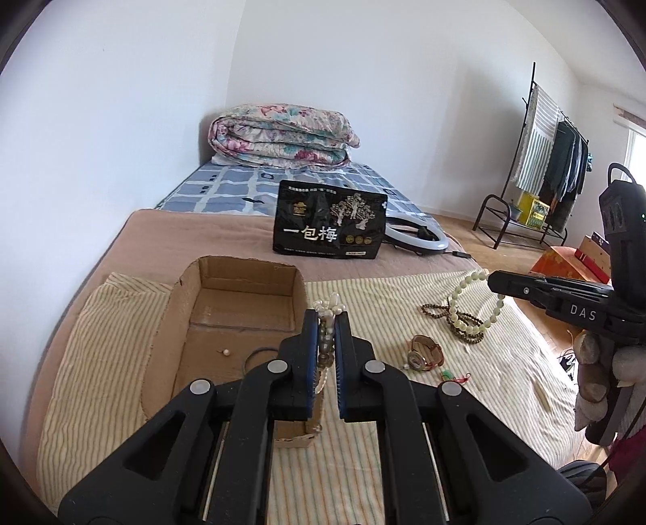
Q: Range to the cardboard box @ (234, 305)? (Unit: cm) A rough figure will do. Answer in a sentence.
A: From the lens, the cardboard box @ (234, 305) is about 36 cm away.
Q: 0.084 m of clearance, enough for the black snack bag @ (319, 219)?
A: No.
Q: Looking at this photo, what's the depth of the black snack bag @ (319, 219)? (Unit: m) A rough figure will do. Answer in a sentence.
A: Looking through the camera, the black snack bag @ (319, 219) is about 0.51 m away.
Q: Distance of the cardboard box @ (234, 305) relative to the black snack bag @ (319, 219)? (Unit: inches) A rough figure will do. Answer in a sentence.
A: The direct distance between the black snack bag @ (319, 219) and the cardboard box @ (234, 305) works out to 10 in.
